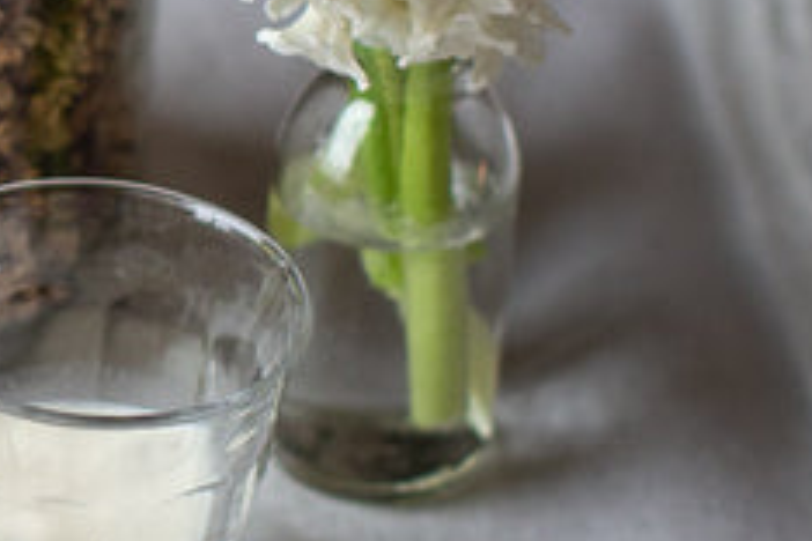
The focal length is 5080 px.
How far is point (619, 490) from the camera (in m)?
1.088
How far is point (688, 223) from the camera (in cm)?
118.5
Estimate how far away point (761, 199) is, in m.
1.183
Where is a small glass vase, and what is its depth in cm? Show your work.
Pixel: (393, 279)
Edges: (386, 497), (404, 71)
Span in pixels = sqrt((404 - 386)^2 + (497 - 71)^2) = 426 px
Actual span ≈ 9.0 cm
Distance from the camera = focal length * actual span / span in pixels = 5080 * 9.0 / 426 = 107.3 cm
